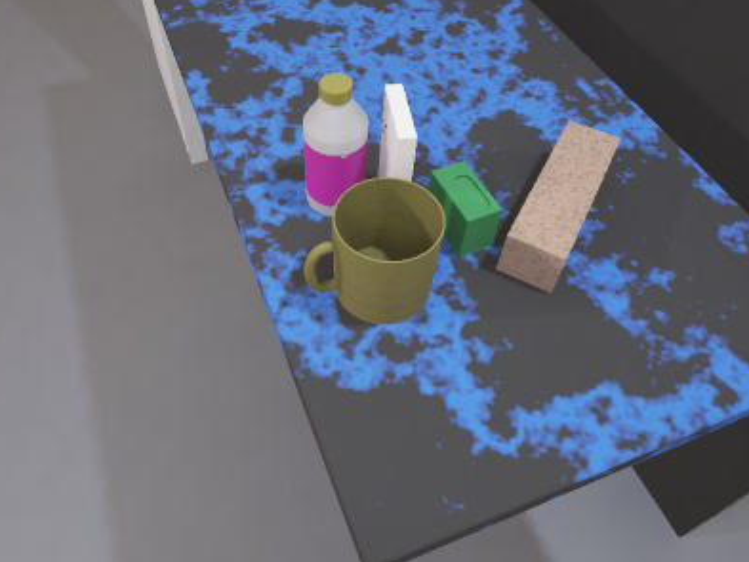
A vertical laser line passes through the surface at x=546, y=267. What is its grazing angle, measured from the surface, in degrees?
0
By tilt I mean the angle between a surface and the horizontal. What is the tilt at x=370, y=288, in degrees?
89
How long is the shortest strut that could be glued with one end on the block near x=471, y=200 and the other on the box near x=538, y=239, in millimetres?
15
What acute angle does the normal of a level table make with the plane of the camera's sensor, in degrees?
55
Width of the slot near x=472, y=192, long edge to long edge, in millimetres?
19
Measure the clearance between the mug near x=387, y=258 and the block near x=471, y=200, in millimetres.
36
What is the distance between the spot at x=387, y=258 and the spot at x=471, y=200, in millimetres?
98
